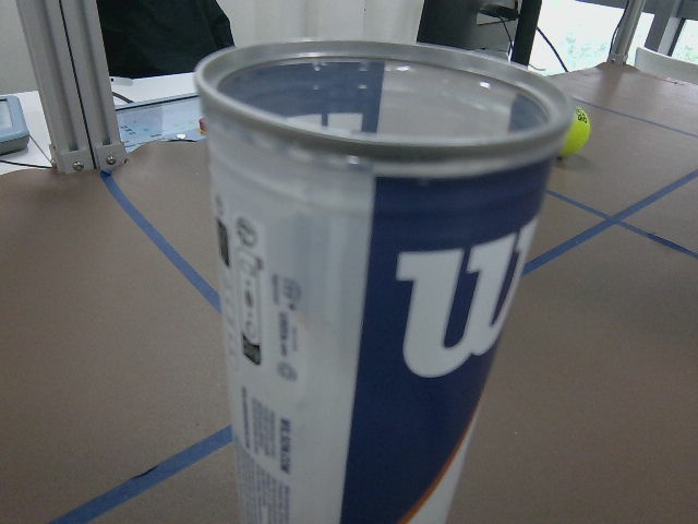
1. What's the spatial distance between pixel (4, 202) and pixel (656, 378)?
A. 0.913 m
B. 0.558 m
B.
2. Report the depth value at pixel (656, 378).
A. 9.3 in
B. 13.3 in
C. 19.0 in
B.
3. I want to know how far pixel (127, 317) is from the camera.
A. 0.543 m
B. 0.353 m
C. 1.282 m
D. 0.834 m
B.
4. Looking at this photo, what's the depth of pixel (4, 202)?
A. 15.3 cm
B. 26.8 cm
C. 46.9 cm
C.
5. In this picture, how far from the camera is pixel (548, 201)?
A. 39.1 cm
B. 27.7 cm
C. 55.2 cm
C.
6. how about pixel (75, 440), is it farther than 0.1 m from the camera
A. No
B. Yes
B.
